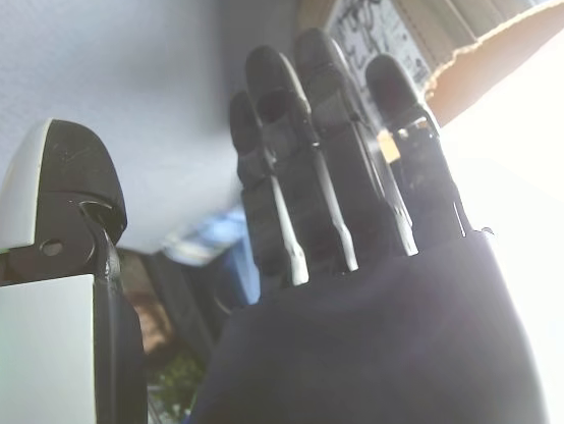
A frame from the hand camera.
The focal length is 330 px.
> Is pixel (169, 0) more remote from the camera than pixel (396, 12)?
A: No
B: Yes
B
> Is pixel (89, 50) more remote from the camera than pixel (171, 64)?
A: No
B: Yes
A
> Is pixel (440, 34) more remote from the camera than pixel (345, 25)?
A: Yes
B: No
B
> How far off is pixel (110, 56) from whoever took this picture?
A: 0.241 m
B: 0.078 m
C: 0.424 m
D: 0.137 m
A
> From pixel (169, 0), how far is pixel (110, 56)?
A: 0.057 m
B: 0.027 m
A
